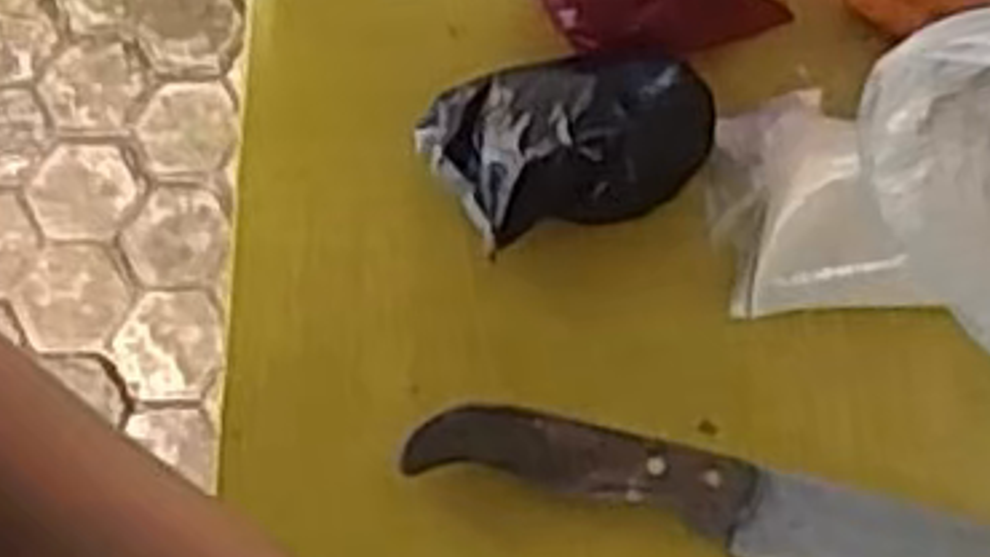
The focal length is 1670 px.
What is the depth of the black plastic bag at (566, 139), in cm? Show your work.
Edge pixels: (423, 159), (714, 96)
Real size ≈ 11.5 cm
Size in pixels = √((714 - 423)² + (159 - 96)²) = 298 px
Distance from the camera = focal length × real size / size in pixels = 1670 × 11.5 / 298 = 64.4 cm
